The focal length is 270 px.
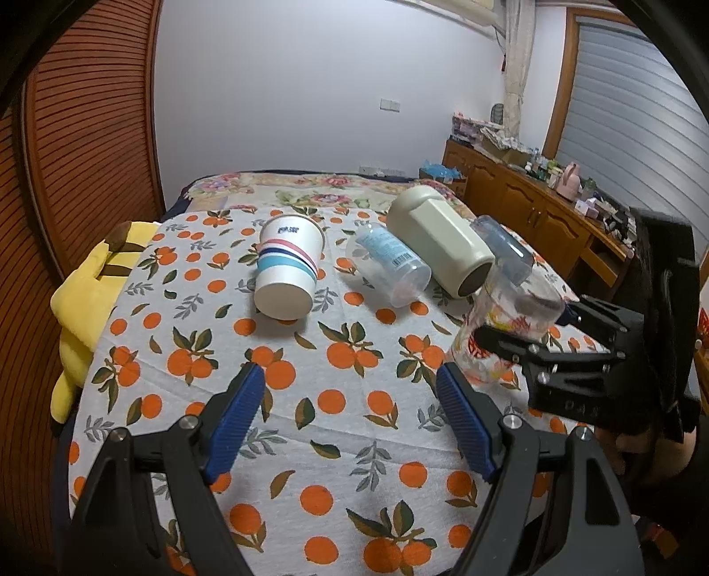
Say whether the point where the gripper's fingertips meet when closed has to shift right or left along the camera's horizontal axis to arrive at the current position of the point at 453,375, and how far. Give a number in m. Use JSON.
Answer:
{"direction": "right", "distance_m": 0.042}

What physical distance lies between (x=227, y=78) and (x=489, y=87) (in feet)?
7.266

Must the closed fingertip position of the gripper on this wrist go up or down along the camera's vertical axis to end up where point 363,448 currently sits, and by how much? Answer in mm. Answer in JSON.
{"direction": "down", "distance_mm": 72}

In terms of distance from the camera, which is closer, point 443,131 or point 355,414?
point 355,414

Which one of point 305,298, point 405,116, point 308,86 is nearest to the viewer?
point 305,298

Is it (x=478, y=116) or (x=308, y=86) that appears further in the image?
(x=478, y=116)

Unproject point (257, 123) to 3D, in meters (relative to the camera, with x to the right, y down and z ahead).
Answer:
(-0.703, -1.273, 1.653)

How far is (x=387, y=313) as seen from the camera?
27.1cm

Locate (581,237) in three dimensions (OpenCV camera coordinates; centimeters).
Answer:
(120.0, -29.8, 101.8)

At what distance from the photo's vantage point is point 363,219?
0.417m

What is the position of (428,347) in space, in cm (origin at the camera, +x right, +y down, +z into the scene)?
(7.2, 4.9, 24.5)

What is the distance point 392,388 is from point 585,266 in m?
1.539

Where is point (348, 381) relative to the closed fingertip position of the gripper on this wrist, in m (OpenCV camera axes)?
(-0.003, 0.034, 0.076)

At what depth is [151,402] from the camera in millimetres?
155

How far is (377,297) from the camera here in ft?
0.941

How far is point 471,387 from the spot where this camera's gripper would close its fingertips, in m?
0.059

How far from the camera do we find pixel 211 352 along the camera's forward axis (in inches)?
8.00

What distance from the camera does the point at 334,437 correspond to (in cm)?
17.0

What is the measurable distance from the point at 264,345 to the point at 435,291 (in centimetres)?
20.0

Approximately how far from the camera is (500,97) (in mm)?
1745

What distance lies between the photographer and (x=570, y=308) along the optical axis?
0.538 feet

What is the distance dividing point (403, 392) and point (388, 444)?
48 millimetres

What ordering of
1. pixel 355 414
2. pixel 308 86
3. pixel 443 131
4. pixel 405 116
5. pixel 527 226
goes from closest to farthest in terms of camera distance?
pixel 355 414, pixel 527 226, pixel 308 86, pixel 405 116, pixel 443 131

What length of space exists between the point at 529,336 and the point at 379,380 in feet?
0.395

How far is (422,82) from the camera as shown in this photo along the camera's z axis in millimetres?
1659

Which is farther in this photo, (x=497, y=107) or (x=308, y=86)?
(x=497, y=107)

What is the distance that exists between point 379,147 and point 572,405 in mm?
2312
